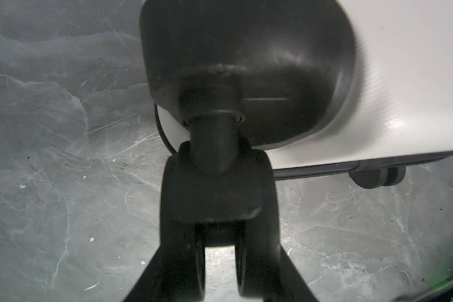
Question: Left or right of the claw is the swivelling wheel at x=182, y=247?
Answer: Left

